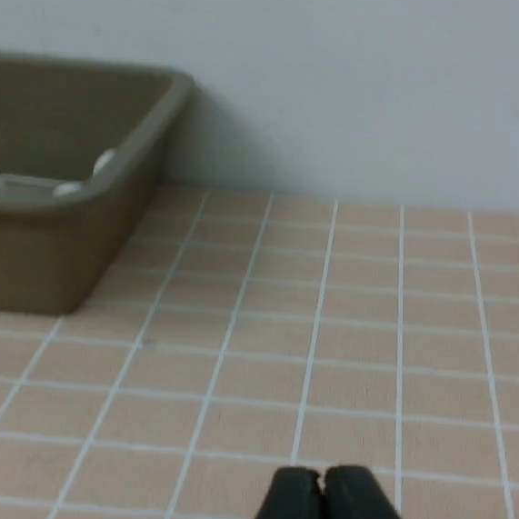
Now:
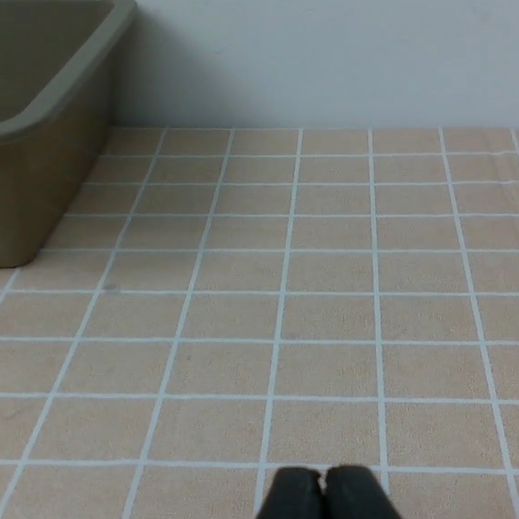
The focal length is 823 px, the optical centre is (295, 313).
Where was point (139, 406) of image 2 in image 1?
[169, 460]
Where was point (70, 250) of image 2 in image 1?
[112, 302]
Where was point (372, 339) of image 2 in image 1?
[392, 413]
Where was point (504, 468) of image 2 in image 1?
out of view
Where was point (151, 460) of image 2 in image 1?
[178, 512]
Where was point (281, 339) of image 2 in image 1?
[306, 405]
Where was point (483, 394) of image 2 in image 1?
[496, 475]
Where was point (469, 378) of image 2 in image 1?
[484, 459]
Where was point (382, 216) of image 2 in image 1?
[409, 293]
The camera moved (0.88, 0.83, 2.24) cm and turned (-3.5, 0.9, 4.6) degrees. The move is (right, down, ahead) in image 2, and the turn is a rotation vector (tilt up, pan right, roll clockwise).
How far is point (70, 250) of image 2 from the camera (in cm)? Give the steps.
Same point in image 1: (112, 302)
Lens distortion: small
Without the rotation = (112, 302) rotated by (3.5, -0.9, -4.6) degrees = (96, 267)
Disparity in x = 96 - 70 = 26 px
Pixels from centre = 96 - 295 = -199 px
Depth = (focal length × move right - pixels from centre × move ahead) / disparity = (823 × 0.88 - (-199) × 2.24) / 26 = (724.24 - (-445.76)) / 26 = 1170 / 26 = 45.0 cm
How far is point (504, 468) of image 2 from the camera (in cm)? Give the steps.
Same point in image 1: out of view, so can't triangulate
Depth ≈ 31.5 cm
